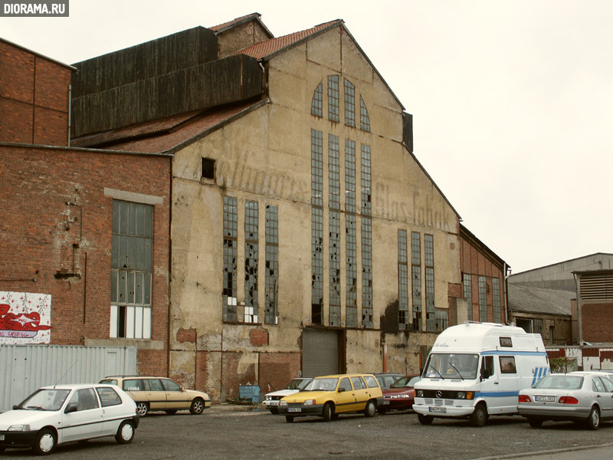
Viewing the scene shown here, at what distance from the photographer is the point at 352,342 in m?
38.8

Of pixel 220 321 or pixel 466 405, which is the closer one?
pixel 466 405

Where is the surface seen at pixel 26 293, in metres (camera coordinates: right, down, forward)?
(-9.70, 2.19, 27.03)

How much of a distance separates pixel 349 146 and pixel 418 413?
67.8 feet

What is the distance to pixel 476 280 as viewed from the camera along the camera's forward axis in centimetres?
4622

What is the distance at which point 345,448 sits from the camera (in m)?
16.6

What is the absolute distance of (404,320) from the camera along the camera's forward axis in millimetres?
41594

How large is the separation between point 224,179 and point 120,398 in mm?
17587

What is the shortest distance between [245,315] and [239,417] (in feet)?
28.4

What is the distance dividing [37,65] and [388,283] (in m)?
20.2

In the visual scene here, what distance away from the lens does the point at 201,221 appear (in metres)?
32.8

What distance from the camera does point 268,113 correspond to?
36.7 metres

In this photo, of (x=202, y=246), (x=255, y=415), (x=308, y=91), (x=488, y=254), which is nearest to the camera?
(x=255, y=415)

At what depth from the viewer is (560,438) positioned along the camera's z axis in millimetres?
18312

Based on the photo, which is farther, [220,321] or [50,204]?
[220,321]

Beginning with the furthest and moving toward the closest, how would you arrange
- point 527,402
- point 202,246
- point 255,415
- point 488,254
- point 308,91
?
point 488,254 → point 308,91 → point 202,246 → point 255,415 → point 527,402

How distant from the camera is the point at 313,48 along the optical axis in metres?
39.3

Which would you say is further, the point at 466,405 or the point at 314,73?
the point at 314,73

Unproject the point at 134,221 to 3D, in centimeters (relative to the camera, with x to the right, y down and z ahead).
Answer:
(-676, -35, 3069)

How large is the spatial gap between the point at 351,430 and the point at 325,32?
25.0 m

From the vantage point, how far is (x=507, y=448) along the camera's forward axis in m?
16.6

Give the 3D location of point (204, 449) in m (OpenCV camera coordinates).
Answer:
(-2.14, 4.63, 16.47)

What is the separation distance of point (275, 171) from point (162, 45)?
1103cm
